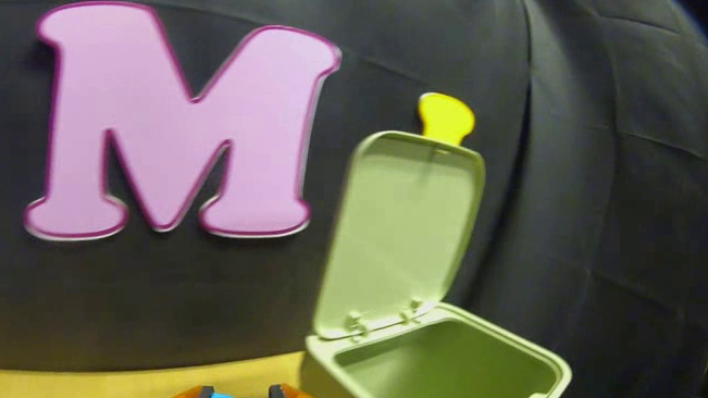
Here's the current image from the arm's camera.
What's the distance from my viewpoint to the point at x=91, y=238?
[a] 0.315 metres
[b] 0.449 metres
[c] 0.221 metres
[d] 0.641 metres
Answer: [a]
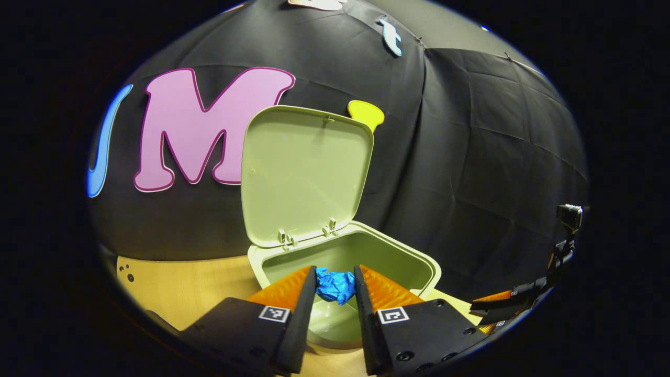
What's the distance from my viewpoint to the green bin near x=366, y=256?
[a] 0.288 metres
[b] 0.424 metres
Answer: [a]
